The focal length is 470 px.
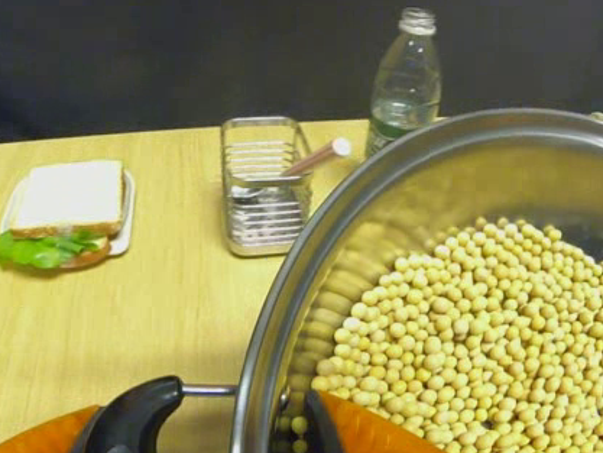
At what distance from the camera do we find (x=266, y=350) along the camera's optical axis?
12.2cm

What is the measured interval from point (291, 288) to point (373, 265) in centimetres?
6.6

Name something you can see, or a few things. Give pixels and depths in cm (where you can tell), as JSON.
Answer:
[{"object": "steel pot", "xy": [516, 158], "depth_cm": 19.1}, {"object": "wire basket", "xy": [263, 187]}, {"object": "plate", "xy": [127, 212]}]

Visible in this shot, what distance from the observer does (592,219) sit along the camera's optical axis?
8.13 inches

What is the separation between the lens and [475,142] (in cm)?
18.0

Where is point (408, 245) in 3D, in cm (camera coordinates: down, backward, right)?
(1.0, -20.1, 4.8)

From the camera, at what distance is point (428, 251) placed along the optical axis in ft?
0.687

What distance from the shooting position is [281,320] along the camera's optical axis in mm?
127

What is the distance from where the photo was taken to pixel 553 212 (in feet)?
0.692

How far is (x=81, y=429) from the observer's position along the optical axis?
10.8cm

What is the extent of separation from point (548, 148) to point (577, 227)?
0.185 feet

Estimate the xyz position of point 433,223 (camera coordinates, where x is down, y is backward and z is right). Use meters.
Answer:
(-0.001, -0.202, 0.059)

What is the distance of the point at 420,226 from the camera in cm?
19.8

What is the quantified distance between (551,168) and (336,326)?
128 mm
